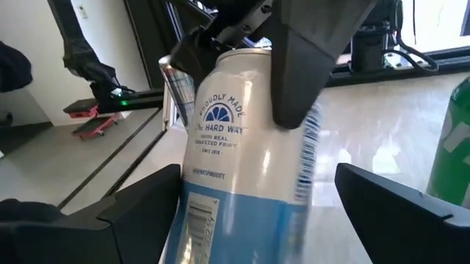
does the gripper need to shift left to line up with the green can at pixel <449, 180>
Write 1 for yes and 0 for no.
0

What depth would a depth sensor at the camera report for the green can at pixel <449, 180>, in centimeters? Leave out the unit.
16.3

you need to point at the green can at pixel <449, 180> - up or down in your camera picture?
down

